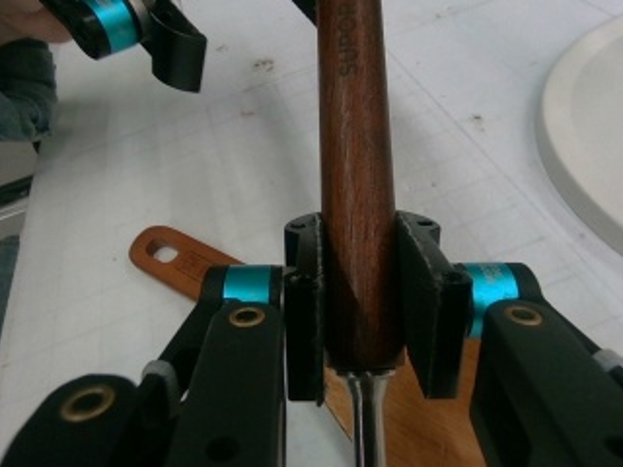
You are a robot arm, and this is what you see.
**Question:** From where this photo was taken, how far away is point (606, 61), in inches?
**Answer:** 8.4 in.

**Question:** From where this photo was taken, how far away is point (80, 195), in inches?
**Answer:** 10.1 in.

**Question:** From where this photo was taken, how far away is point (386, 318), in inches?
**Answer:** 3.3 in.

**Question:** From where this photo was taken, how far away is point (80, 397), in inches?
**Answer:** 2.1 in.

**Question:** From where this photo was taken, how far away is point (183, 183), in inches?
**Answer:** 9.5 in.

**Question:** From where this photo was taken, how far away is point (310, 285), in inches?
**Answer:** 2.8 in.

